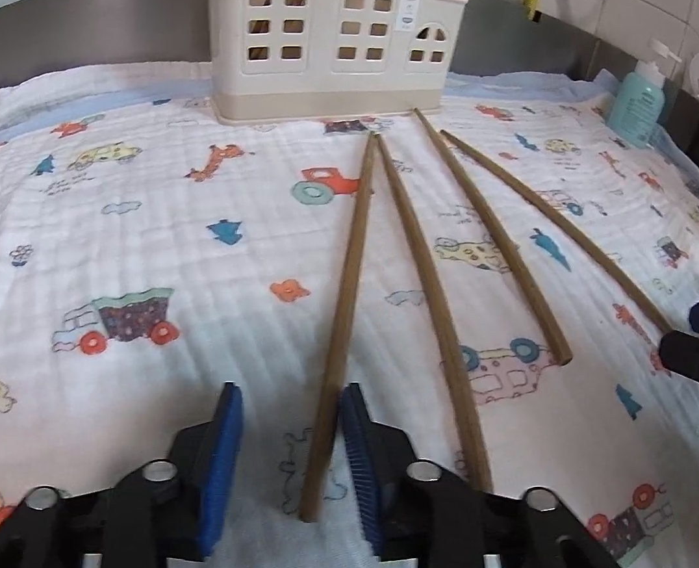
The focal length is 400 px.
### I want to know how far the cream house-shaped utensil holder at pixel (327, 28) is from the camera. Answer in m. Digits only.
0.227

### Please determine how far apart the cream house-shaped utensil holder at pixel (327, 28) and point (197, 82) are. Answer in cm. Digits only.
13.9

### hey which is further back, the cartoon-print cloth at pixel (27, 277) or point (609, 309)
point (609, 309)

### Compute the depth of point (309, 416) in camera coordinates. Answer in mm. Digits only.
127

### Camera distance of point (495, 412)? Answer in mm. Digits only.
138

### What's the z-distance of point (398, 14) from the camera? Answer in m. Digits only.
0.235

